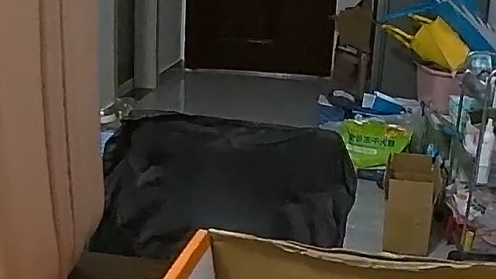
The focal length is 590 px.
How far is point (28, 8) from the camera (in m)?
0.254
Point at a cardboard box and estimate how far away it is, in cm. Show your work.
Position in the image: (412, 178)
Opposite edges: (385, 201), (434, 206)
Size in the image = √((434 − 385)² + (206 − 201)²) = 49 px
True size ≈ 16.7 cm
Distance = focal length × true size / size in the image = 590 × 16.7 / 49 = 201.1 cm
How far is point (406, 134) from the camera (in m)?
2.470
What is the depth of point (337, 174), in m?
1.065
